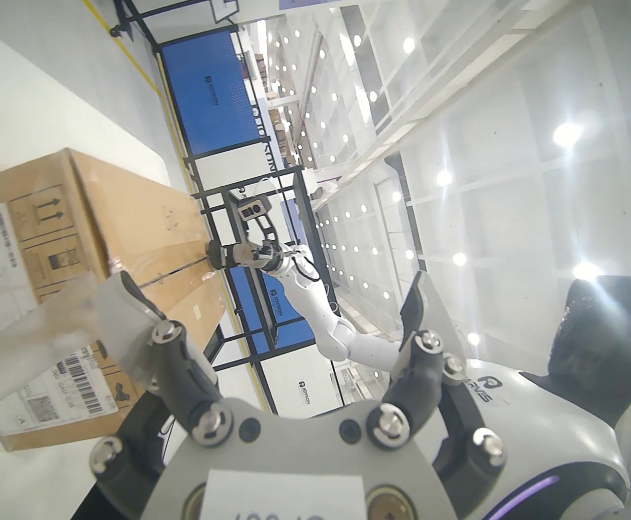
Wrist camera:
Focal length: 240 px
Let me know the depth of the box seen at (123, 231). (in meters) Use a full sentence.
The photo places the box seen at (123, 231) at a depth of 0.21 m.

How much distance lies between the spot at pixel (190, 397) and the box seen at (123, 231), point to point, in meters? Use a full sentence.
The spot at pixel (190, 397) and the box seen at (123, 231) sit about 0.20 m from each other.

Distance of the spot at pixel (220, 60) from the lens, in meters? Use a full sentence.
The distance from the camera to the spot at pixel (220, 60) is 2.89 m.

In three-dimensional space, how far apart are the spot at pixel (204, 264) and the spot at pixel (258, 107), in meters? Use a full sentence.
As the crow flies, the spot at pixel (204, 264) to the spot at pixel (258, 107) is 3.35 m.

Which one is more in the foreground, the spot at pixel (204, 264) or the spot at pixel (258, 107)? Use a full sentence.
Comparing the spot at pixel (204, 264) with the spot at pixel (258, 107), the nearer to the camera is the spot at pixel (204, 264).

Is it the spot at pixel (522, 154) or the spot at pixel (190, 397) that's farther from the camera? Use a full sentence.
As for the spot at pixel (522, 154) and the spot at pixel (190, 397), the farther away is the spot at pixel (522, 154).

